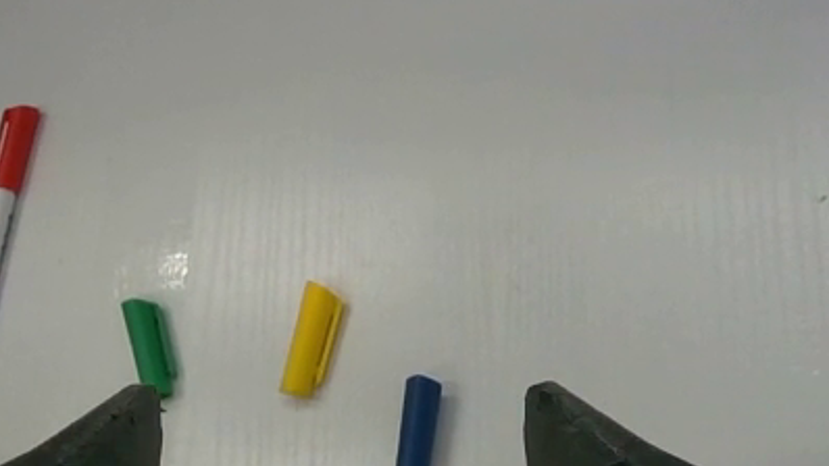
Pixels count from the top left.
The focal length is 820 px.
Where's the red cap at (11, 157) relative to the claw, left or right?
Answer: left
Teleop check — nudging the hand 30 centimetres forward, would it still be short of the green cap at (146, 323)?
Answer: no
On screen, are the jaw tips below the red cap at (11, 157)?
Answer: yes
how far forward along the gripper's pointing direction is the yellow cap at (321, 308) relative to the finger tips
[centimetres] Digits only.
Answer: 10.4
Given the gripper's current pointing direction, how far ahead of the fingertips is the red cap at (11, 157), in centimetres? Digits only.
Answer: 20.6
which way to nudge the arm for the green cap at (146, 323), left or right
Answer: left
